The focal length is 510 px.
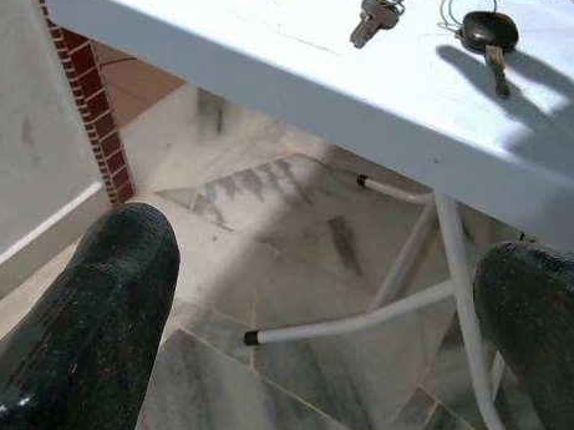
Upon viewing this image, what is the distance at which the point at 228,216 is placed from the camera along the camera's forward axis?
1.123m

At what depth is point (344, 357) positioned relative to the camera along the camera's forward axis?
93.9cm

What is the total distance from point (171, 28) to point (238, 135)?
38.52 inches

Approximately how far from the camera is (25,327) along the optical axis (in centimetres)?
6.4

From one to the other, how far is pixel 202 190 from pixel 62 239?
311mm

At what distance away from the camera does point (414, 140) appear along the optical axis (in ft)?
0.897

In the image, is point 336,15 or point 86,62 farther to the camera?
point 86,62

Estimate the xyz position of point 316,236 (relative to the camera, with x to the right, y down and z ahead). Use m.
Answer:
(0.064, 0.045, 1.095)

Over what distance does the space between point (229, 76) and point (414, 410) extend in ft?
2.502

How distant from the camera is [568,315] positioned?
74mm

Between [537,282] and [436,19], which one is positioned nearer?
[537,282]

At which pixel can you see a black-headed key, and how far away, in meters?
(489, 39), 0.305 meters

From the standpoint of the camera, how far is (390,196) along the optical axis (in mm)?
1173

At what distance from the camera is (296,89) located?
0.298 m

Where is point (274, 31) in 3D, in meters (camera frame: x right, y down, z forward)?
(-0.008, -0.113, 0.315)

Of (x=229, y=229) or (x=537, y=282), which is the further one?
(x=229, y=229)

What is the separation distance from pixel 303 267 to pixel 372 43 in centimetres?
76.4

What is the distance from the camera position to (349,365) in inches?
36.65
